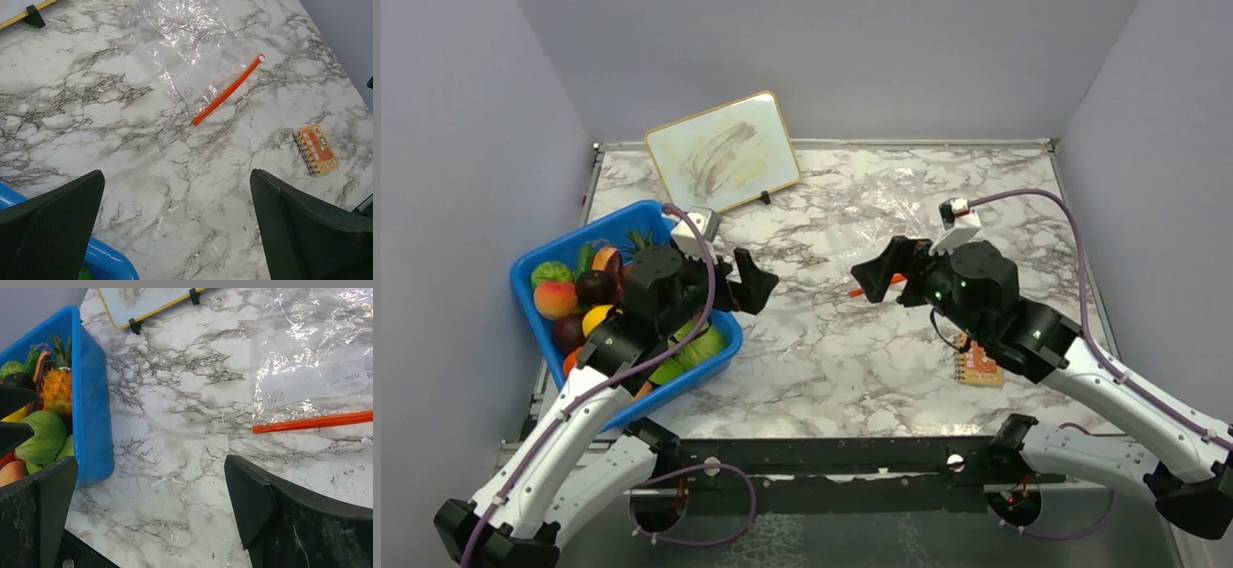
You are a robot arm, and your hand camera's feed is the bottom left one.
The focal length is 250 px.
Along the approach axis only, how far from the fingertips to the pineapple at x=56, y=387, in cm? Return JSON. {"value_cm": 28.9}
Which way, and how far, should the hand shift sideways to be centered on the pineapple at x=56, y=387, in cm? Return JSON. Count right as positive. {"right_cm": -19.1}
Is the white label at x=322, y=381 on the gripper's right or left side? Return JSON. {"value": "right"}
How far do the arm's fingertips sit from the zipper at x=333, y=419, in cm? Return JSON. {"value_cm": 31.0}
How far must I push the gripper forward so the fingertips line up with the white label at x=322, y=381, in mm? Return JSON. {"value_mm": 205}
